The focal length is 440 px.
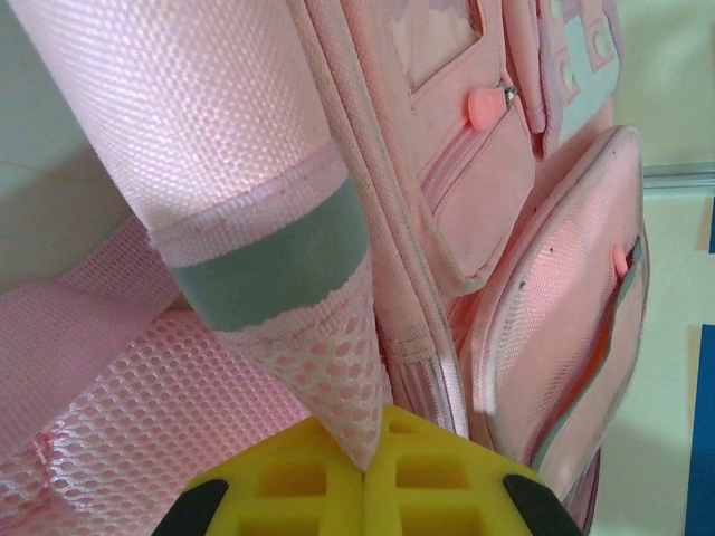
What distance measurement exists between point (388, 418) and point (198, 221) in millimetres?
53

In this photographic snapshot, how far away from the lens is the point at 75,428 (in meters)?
0.083

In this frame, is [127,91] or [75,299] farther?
[75,299]

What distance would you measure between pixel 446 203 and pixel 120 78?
99 millimetres

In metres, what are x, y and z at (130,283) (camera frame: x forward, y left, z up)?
(0.090, 0.047, -0.003)

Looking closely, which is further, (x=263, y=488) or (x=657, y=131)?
(x=657, y=131)

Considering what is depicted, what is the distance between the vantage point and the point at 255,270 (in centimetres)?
5.7

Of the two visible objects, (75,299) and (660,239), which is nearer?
(75,299)

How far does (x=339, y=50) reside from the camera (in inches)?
3.15

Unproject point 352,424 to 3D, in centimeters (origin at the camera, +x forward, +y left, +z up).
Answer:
(6.7, 0.1, -2.4)

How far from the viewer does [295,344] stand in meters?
0.061

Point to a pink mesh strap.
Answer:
(251, 212)

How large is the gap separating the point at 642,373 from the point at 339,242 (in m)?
0.687

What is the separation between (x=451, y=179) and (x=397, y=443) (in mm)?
87

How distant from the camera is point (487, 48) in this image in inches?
6.12

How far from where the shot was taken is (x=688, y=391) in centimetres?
56.8

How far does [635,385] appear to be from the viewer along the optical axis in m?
0.600

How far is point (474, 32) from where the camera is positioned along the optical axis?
0.497 ft
